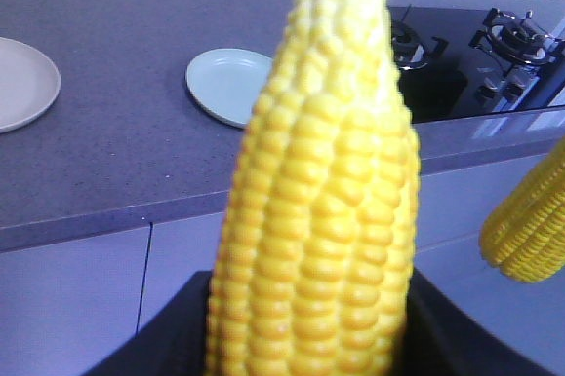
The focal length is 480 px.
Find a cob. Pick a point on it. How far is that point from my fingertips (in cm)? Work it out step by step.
Where the fingertips would meet: at (302, 295), depth: about 12.0 cm
Cob: at (306, 320), depth: about 8.9 cm
Ahead = object depth - fingertip depth = 8.9 - 12.0 = -3.1 cm
Right of the fingertips: about 0.1 cm
Down from the fingertips: about -0.3 cm
Distance = sqrt(ahead^2 + right^2 + down^2) = sqrt((-3.1)^2 + 0.1^2 + (-0.3)^2) = 3.1 cm
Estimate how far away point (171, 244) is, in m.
0.715
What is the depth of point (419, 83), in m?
1.001
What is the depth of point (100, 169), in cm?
62.9
